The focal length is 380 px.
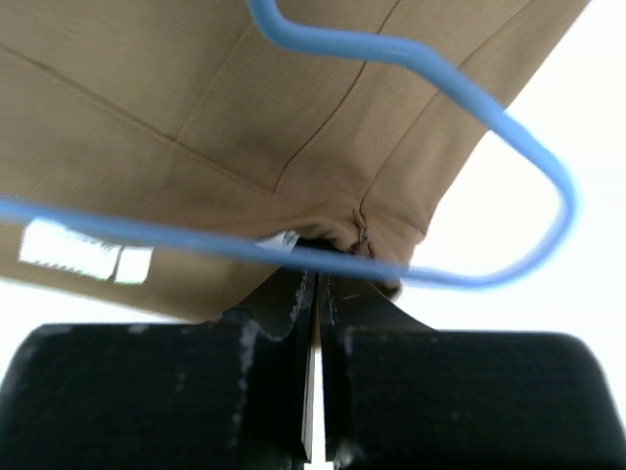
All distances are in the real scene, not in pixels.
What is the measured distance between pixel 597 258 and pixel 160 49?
271mm

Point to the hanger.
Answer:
[568, 202]

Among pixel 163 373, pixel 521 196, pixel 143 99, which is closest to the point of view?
pixel 163 373

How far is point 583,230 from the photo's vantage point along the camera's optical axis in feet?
0.779

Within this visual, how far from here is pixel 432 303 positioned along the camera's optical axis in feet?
0.744

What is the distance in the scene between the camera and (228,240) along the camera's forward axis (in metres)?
0.174

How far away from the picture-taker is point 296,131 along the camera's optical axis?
177 millimetres

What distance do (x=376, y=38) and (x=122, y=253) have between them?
0.144 m

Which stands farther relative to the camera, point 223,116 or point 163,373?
point 223,116

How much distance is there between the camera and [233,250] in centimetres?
17.5

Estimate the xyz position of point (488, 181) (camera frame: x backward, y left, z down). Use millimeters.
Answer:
(-212, -91, -27)

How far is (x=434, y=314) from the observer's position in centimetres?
22.9

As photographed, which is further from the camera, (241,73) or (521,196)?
(521,196)

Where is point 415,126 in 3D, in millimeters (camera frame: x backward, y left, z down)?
(-192, -46, -51)

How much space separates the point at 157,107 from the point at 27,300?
0.352 ft

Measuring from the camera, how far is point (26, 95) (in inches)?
5.83

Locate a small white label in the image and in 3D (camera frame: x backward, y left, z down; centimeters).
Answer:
[82,250], at (-17.0, 10.6, 0.8)

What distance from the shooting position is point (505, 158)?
21.0 centimetres

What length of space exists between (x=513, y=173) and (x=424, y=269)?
0.072 meters
